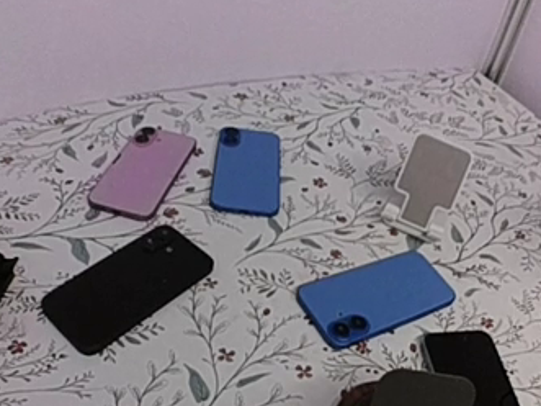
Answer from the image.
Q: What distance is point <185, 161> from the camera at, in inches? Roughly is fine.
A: 24 in
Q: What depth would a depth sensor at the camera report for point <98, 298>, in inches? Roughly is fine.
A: 17 in
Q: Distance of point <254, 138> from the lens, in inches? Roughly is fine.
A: 26 in
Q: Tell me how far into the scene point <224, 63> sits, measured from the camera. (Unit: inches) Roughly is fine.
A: 29 in
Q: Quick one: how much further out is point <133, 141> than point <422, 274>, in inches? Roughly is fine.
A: 4 in
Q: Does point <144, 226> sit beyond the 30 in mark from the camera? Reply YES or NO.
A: NO
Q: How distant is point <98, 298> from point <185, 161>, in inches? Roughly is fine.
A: 8 in
